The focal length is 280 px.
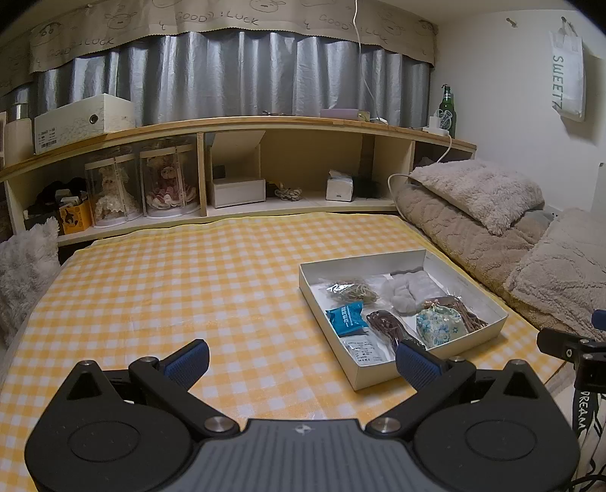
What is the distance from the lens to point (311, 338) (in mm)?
440

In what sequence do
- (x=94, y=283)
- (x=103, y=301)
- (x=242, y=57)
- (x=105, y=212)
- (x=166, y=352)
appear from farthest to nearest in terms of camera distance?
(x=242, y=57) → (x=105, y=212) → (x=94, y=283) → (x=103, y=301) → (x=166, y=352)

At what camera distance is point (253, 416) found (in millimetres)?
308

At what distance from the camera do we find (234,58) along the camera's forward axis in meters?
0.811

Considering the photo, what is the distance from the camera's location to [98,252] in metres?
0.602

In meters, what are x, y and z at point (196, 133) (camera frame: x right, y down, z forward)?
(-0.285, -0.386, 0.652)

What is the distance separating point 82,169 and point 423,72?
4.944 ft

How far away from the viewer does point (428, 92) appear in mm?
1072

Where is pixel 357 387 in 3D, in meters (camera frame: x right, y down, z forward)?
(0.072, 0.145, 0.344)

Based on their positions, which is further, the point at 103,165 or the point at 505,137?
the point at 505,137

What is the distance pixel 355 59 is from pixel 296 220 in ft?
2.660

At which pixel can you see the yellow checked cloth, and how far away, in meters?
(182, 288), 0.518 meters

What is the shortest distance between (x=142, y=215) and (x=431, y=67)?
1.434 metres

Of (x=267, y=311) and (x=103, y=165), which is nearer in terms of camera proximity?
(x=267, y=311)

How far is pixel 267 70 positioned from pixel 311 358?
1029 mm

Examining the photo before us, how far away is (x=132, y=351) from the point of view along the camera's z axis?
14.55 inches

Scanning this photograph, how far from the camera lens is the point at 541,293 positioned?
1.435ft

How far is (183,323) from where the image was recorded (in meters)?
0.442
